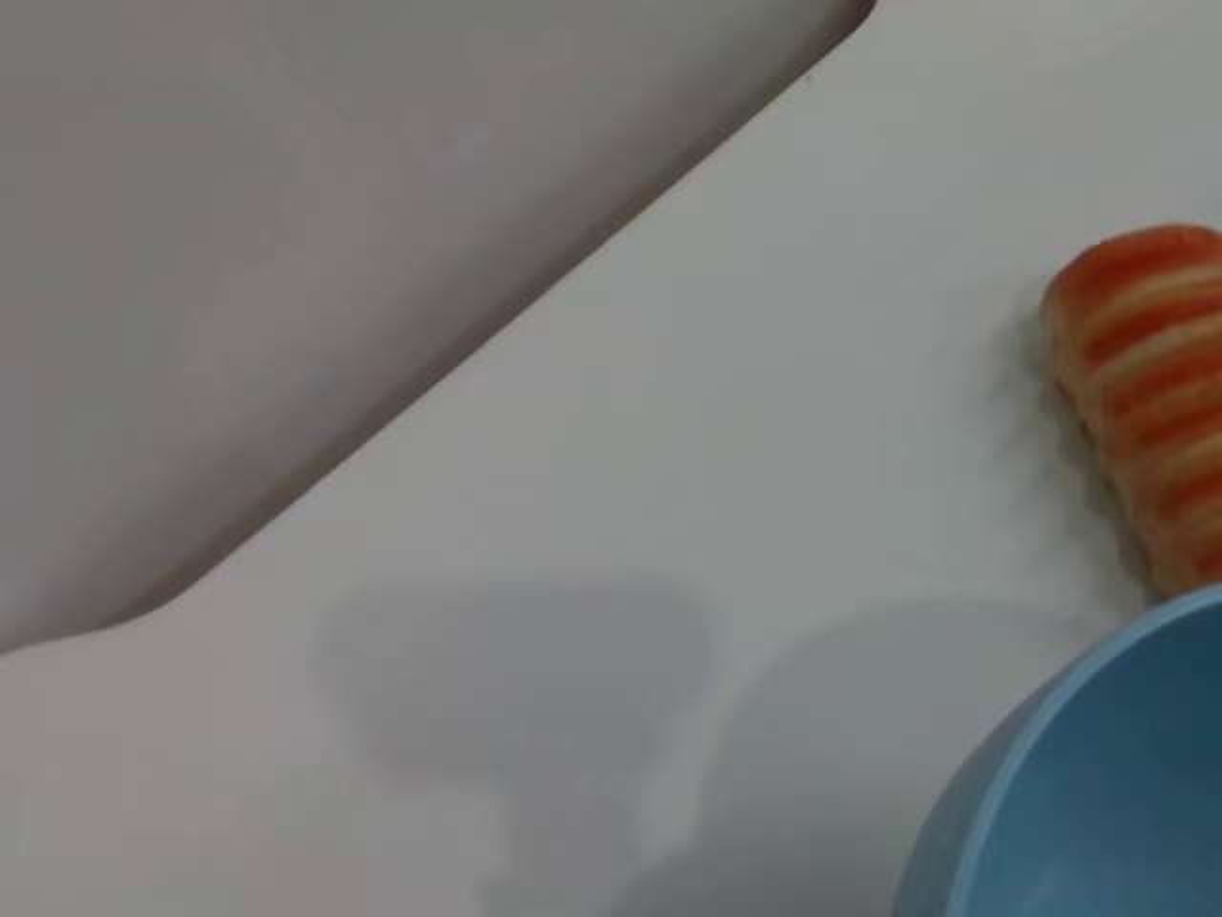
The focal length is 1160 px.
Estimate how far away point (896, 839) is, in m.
0.282
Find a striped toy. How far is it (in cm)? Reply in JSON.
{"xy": [1158, 383], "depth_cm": 29.7}
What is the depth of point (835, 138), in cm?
38.8
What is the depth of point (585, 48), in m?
0.347
